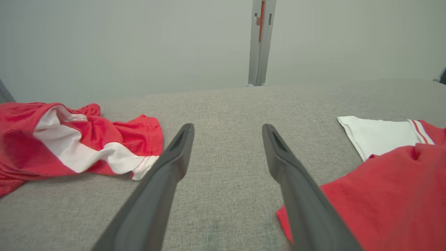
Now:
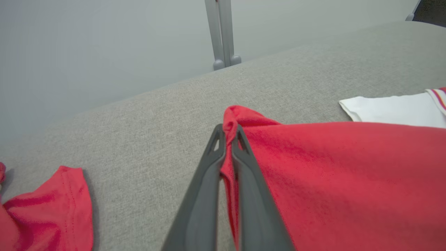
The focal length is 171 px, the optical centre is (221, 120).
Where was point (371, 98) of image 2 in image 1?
[361, 117]
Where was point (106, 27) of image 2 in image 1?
[175, 43]
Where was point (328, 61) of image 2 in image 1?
[337, 92]
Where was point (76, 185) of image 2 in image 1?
[153, 124]
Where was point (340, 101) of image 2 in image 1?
[338, 117]
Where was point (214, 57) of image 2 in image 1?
[248, 81]
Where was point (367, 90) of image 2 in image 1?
[360, 113]
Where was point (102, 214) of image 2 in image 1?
[166, 142]
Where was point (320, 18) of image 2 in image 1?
[345, 68]
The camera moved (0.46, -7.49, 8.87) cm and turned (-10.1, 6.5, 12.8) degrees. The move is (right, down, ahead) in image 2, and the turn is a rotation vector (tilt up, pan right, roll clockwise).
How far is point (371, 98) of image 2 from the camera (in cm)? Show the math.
In image 1: (361, 117)
Lens distortion: too large to triangulate
Depth ≈ 20.3 cm
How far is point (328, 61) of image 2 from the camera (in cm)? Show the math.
In image 1: (337, 92)
Lens distortion: small
Without the rotation = (337, 92) rotated by (10.1, -6.5, -12.8) degrees = (304, 40)
Parallax in x = 304 - 328 = -24 px
Pixels from centre = 304 - 221 = 83 px
Depth = (focal length * move right - pixels from centre * move ahead) / parallax = (171 * 0.46 - 83 * 8.87) / (-24) = (78.66 - 736.21) / (-24) = -657.55 / (-24) = 27.4 cm
